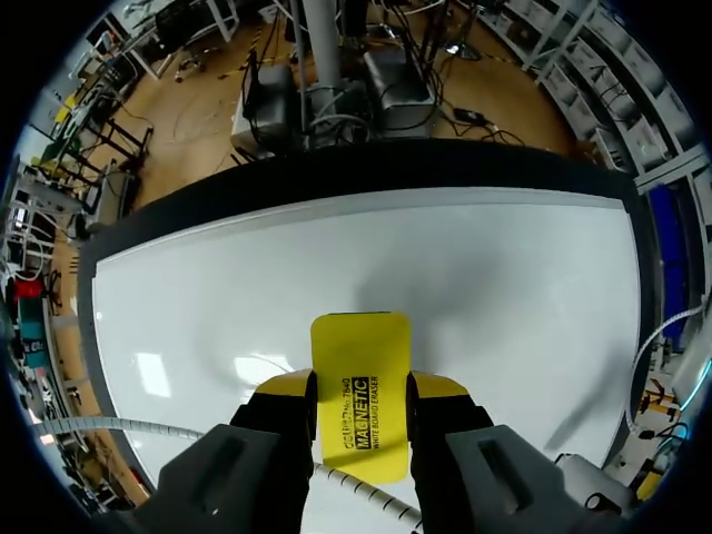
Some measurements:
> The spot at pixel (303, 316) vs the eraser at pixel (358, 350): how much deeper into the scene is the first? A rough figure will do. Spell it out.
Three inches.
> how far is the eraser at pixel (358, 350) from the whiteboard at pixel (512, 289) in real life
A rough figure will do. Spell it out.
Six inches.
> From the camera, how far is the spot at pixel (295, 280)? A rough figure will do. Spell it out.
Seven inches.
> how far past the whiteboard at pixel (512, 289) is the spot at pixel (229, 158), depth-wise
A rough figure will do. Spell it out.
Thirty-three inches.
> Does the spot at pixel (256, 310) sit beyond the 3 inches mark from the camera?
Yes.
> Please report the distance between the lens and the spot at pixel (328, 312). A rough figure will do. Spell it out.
Seven inches.
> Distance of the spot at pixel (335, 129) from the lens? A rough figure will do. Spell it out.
Thirty-two inches.
